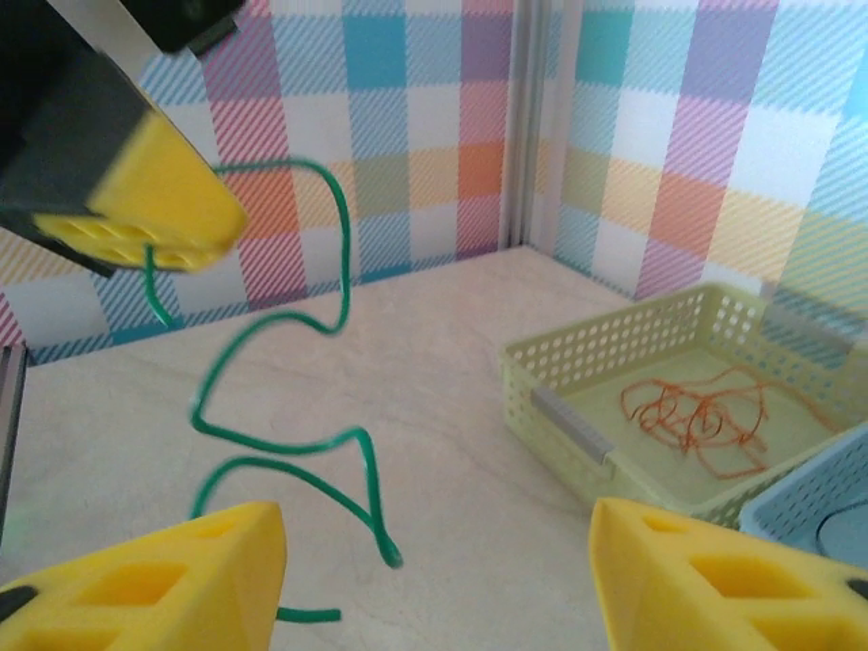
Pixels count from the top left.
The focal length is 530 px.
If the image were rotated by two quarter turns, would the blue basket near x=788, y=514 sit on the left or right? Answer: Left.
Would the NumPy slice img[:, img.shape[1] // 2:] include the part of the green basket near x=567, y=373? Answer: Yes.
